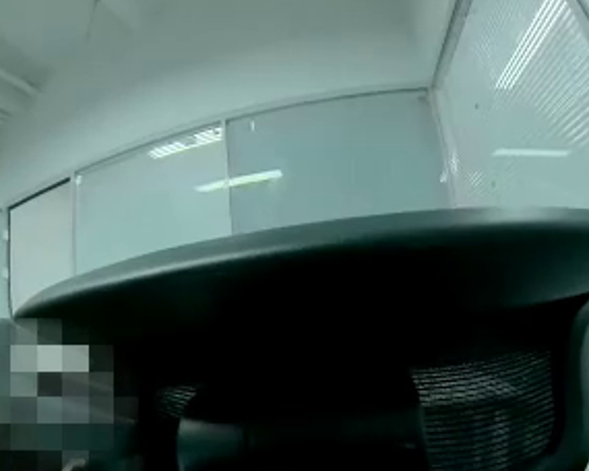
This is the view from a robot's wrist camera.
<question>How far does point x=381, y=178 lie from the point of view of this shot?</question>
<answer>1.81 metres</answer>
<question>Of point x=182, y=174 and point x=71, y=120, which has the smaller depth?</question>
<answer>point x=182, y=174</answer>
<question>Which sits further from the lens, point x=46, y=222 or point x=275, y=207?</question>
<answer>point x=46, y=222</answer>
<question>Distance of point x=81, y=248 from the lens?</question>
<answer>2.13 metres</answer>
